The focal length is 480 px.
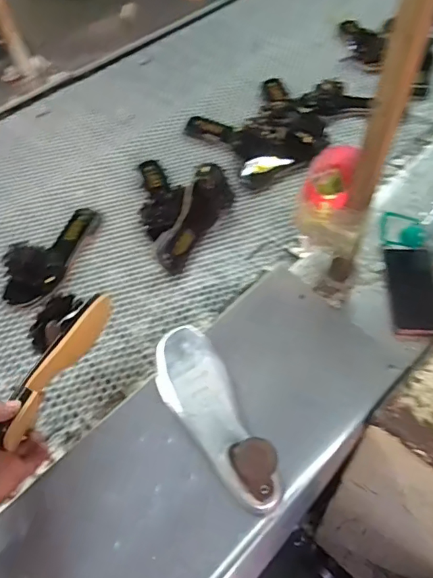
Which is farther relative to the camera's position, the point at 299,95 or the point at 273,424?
the point at 299,95

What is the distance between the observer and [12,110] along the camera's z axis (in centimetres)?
118.2

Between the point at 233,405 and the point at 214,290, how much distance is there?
0.244 metres

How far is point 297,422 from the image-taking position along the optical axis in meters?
0.619

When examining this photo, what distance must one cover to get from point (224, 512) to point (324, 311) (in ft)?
1.076

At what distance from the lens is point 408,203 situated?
2.909 ft

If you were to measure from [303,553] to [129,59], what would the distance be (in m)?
1.324

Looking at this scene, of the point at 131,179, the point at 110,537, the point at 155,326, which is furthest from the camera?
the point at 131,179

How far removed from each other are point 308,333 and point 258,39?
3.399 feet

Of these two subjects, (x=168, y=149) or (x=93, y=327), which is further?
(x=168, y=149)

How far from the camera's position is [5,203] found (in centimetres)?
97.4

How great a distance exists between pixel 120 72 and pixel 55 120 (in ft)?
0.751

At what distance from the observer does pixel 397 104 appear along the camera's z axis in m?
0.531

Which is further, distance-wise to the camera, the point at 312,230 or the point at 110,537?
the point at 312,230

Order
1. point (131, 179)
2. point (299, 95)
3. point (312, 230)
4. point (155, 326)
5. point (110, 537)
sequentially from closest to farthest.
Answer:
point (110, 537) < point (312, 230) < point (155, 326) < point (131, 179) < point (299, 95)

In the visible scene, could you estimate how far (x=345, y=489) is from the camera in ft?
2.741

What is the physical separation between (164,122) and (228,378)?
69.7cm

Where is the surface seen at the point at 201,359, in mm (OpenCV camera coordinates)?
(-22, 98, 656)

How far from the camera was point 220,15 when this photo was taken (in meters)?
1.452

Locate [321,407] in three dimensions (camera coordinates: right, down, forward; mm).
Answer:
(139, 157, 630)

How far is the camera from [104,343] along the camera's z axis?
2.476ft

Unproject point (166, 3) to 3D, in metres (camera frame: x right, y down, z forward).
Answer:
(-0.162, -0.921, 1.582)

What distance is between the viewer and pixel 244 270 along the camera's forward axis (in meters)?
0.840
